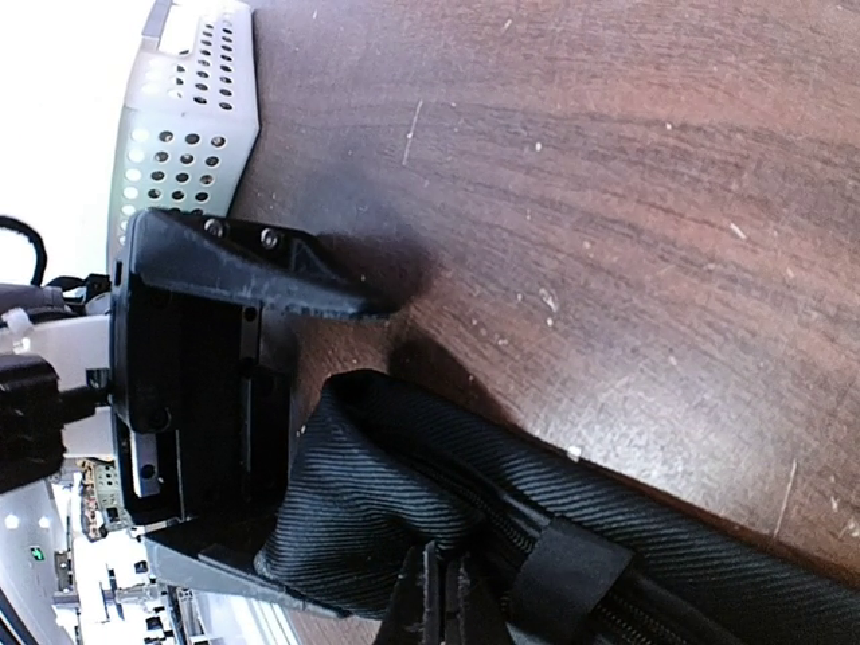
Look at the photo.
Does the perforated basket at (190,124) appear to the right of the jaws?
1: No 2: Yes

1

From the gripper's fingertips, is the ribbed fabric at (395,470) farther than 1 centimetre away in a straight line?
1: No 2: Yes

2

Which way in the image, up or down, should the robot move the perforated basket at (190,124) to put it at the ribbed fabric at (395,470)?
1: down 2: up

1

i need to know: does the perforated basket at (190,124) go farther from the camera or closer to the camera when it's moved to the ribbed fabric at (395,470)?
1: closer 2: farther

1

